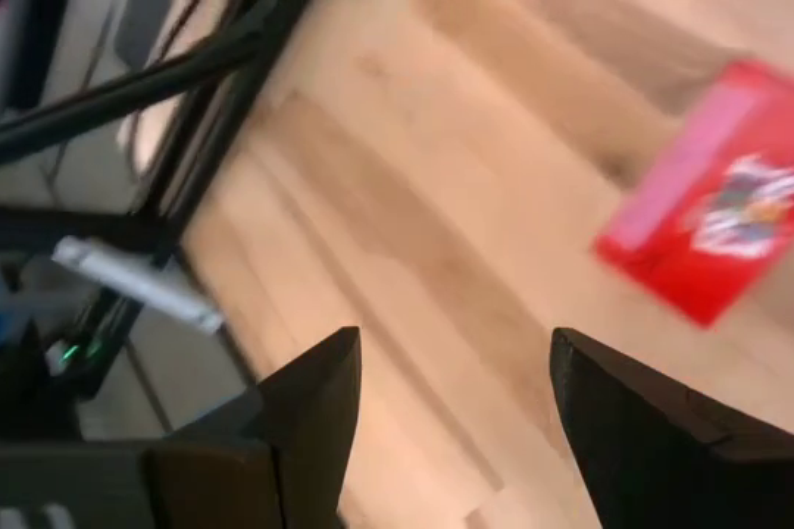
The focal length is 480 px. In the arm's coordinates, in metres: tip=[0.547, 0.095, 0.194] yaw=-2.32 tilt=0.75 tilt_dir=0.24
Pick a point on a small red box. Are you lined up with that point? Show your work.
Small red box: at (777, 144)
Going straight down, the gripper lands at: (645, 310)
Gap right in the image ~ 0.059 m
Gap up in the image ~ 0.053 m
Image right, in the arm's axes = (cos(yaw), sin(yaw)) = (cos(-2.32), sin(-2.32)) = (-0.681, -0.732)
Image up, in the arm's axes = (-sin(yaw), cos(yaw)) = (0.732, -0.681)
Move = gap right * image right + gap up * image up = 0.059 * (-0.681, -0.732) + 0.053 * (0.732, -0.681) = (-0.001, -0.079) m
New position = tip + move = (0.547, 0.095) + (-0.001, -0.079) = (0.546, 0.016) m
Distance to move = sqrt((-0.001)**2 + (-0.079)**2) = 0.079 m
Lined up (within 0.02 m)? 0.079 >= 0.02, so no
